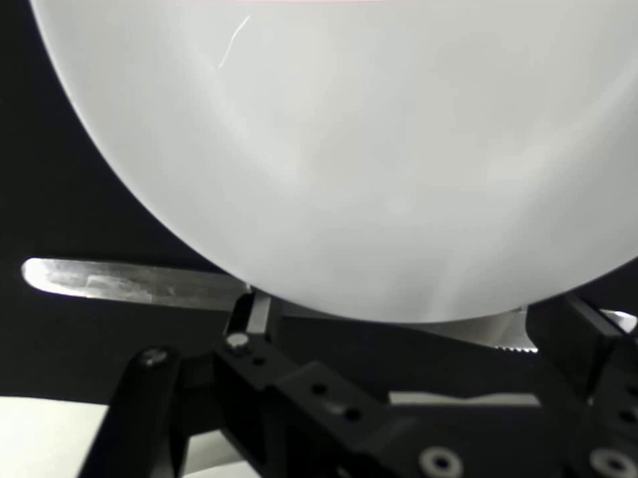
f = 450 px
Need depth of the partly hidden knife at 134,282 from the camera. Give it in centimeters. approximately 15.6 cm
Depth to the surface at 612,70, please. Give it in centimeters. approximately 12.6 cm
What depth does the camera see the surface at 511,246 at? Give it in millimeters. approximately 141 mm
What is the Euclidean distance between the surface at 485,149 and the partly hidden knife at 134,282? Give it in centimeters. approximately 12.2 cm
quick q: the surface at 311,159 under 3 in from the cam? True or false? false
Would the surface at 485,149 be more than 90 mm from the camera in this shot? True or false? true
